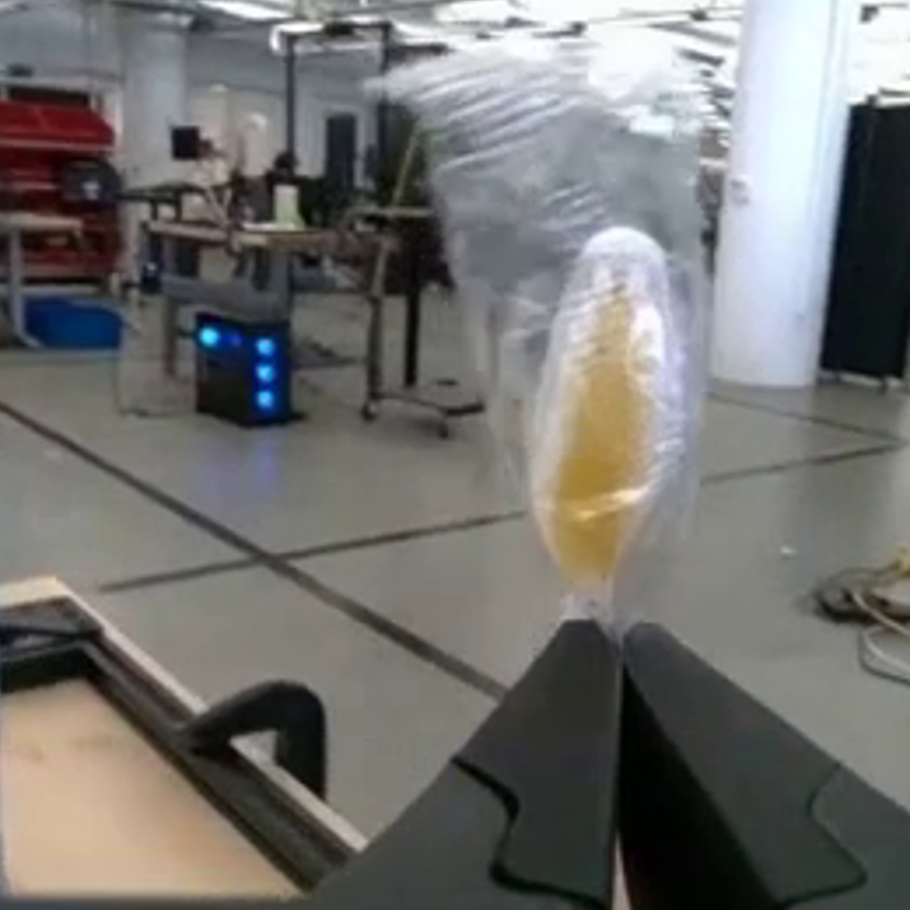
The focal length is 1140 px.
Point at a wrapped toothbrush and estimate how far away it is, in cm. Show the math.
Position in the image: (593, 365)
Edge pixels: (524, 42), (678, 529)
Apparent span = sqrt((678 - 524)^2 + (529 - 42)^2) = 511 px
Physical span: about 4.9 cm
Distance from the camera = focal length * physical span / apparent span = 1140 * 4.9 / 511 = 10.9 cm
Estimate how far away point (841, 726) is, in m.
2.629
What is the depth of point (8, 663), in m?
0.652
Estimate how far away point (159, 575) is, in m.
3.293
